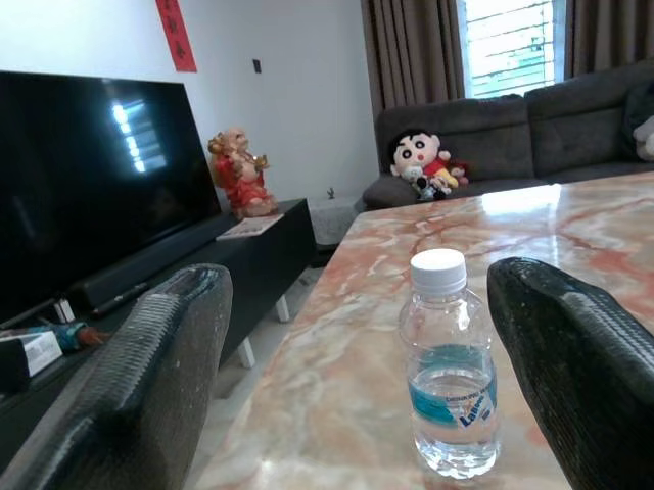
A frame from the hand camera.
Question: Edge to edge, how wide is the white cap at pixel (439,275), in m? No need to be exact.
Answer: ~0.03 m

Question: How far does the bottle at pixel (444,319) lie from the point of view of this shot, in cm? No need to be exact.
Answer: ~21 cm

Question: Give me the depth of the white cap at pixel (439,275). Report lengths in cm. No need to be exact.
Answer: ~21 cm

